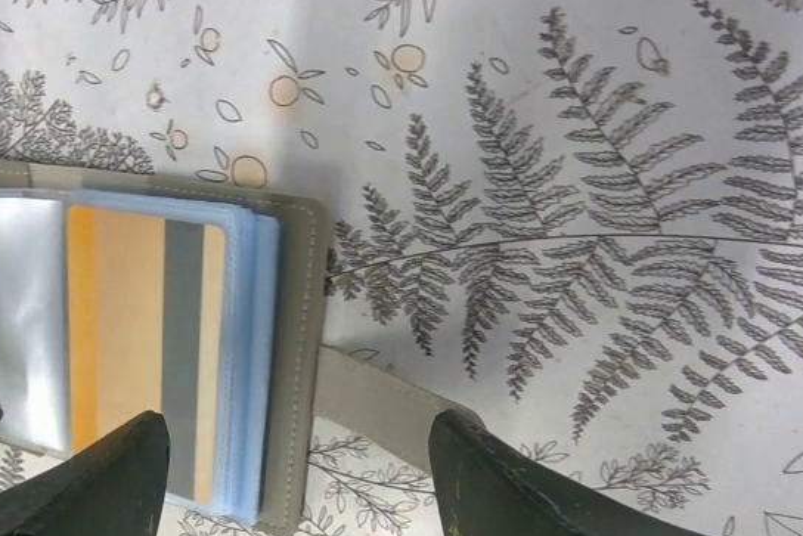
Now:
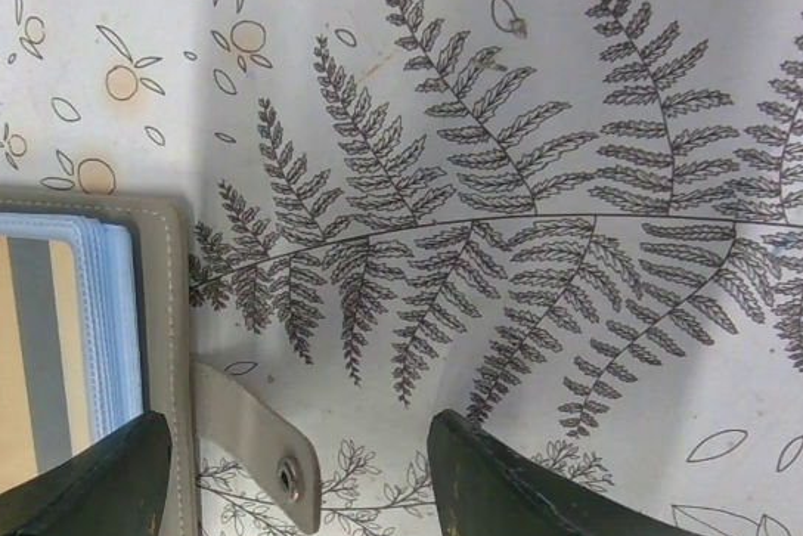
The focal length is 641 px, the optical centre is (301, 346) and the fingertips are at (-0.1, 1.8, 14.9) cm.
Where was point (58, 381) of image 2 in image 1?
[193, 354]
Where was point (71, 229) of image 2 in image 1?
[226, 216]
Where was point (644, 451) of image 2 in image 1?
[742, 459]
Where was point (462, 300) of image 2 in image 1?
[581, 307]
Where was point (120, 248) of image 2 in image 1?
[268, 237]
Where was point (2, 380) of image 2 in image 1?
[140, 348]
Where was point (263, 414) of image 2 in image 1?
[380, 398]
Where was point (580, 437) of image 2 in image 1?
[681, 442]
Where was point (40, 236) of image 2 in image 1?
[196, 220]
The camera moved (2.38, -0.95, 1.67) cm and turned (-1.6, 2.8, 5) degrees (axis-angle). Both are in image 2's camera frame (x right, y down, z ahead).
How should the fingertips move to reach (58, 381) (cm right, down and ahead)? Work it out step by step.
Match in image 1: (193, 354)
Lens distortion: small
Without the rotation = (193, 354) rotated by (1.6, -2.8, -5) degrees = (161, 347)
Shift in x = 161 - 58 = 103 px
Pixels from centre = 161 - 301 = -140 px
Depth = (focal length * move right - pixels from centre * move ahead) / shift = (641 * 2.38 - (-140) * 1.67) / 103 = (1525.58 - (-233.8)) / 103 = 1759.38 / 103 = 17.1 cm
Right of the camera = (x - centre x) * depth / focal length = (58 - 301) * 17.1 / 641 = -6.5 cm
Down from the camera = (y - centre y) * depth / focal length = (381 - 346) * 17.1 / 641 = 0.9 cm
From the fingertips = (right, down, depth) - fingertips = (-6.5, 0.9, 17.1) - (-0.1, 1.8, 14.9) = (-6.4, -0.9, 2.2) cm
Would the fingertips close on that exact spot? no
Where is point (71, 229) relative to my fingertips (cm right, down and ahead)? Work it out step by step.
Match in image 1: (226, 216)
Lens distortion: small
Without the rotation = (226, 216) rotated by (1.6, -2.8, -5) degrees = (182, 205)
Shift in x = 182 - 71 = 111 px
Pixels from centre = 182 - 301 = -119 px
Depth = (focal length * move right - pixels from centre * move ahead) / shift = (641 * 2.38 - (-119) * 1.67) / 111 = (1525.58 - (-198.73)) / 111 = 1724.31 / 111 = 15.5 cm
Right of the camera = (x - centre x) * depth / focal length = (71 - 301) * 15.5 / 641 = -5.6 cm
Down from the camera = (y - centre y) * depth / focal length = (229 - 346) * 15.5 / 641 = -2.8 cm
From the fingertips = (right, down, depth) - fingertips = (-5.6, -2.8, 15.5) - (-0.1, 1.8, 14.9) = (-5.5, -4.6, 0.6) cm
Would the fingertips close on that exact spot? no
